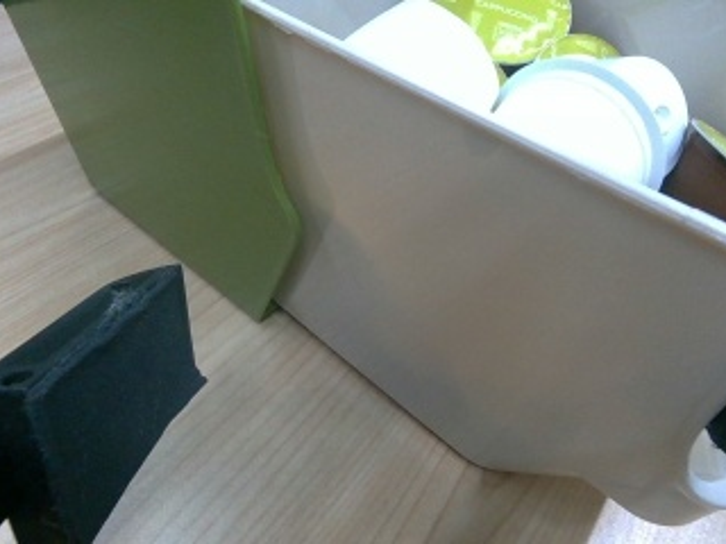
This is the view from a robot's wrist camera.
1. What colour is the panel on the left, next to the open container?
The panel is olive green.
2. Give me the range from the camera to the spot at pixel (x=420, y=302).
Roughly 104 mm.
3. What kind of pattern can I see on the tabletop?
The tabletop has a streaky wood grain pattern.
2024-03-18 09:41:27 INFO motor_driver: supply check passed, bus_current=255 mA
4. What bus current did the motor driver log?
255 mA
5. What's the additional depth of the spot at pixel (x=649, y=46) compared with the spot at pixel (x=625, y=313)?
Roughly 95 mm.
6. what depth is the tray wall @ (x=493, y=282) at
Roughly 84 mm.
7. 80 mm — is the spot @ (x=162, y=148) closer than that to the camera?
No.
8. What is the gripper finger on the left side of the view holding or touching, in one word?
Nothing
